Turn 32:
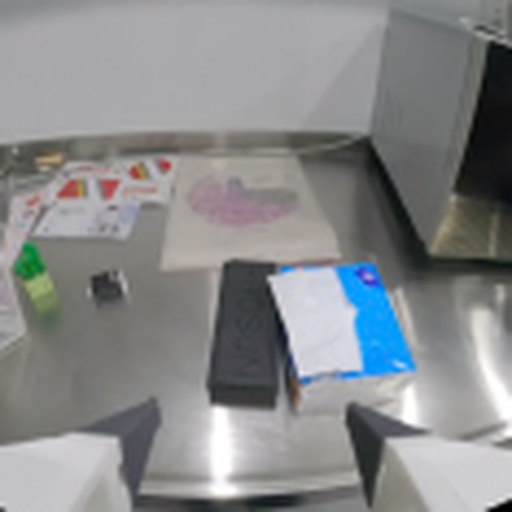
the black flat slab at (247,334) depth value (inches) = 13.4
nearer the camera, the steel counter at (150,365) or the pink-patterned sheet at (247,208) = steel counter
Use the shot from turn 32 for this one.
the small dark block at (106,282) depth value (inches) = 16.3
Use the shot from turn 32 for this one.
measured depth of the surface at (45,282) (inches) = 15.9
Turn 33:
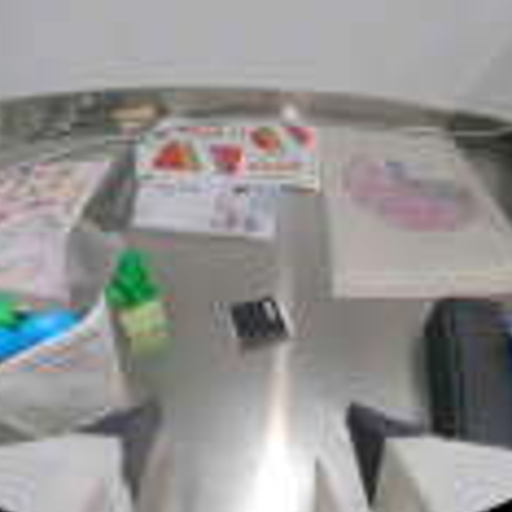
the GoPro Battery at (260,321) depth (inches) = 10.8
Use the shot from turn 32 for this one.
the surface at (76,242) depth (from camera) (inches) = 19.2
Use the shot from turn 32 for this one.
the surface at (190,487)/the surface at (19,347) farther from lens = surface at (19,347)
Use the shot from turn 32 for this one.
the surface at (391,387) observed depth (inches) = 11.9
